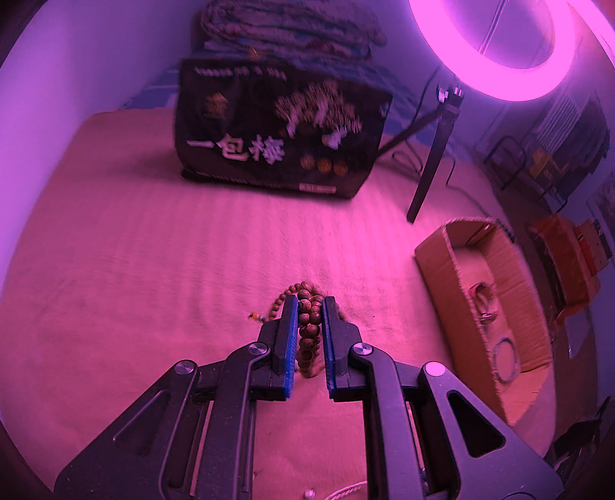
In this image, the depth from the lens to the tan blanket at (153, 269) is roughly 19.7 cm.
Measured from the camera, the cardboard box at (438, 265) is 23.7 cm away.
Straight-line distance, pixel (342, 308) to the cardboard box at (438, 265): 12.0 cm.
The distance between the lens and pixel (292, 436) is 15.4 cm.
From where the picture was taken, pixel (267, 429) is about 15.3 cm away.
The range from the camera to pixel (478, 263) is 30.8 cm.
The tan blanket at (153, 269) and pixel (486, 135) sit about 241.6 cm from each other.
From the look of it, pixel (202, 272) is 21.1 cm from the camera.
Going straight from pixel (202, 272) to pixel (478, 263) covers 38.6 cm.
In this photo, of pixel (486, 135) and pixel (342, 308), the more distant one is pixel (486, 135).
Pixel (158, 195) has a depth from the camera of 24.1 cm.
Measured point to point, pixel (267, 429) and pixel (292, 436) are 2.2 cm apart.
